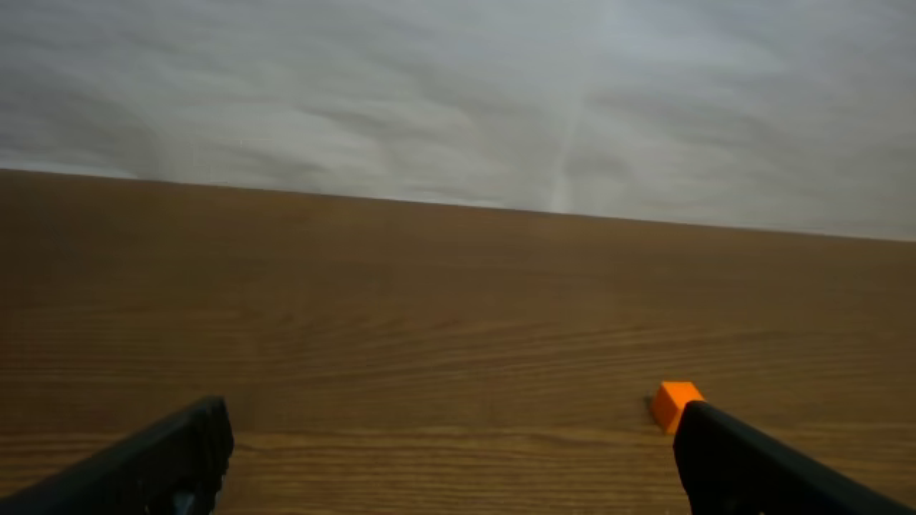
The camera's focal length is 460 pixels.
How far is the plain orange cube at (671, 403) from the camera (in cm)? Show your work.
True size ≈ 3.9 cm
Opposite edges: (657, 420), (690, 382)
Size in pixels = sqrt((690 - 657)^2 + (420 - 382)^2) = 50 px
Depth = focal length * true size / size in pixels = 460 * 3.9 / 50 = 35.9 cm
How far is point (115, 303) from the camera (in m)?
0.37
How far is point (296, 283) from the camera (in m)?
0.43
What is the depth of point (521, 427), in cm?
32.4
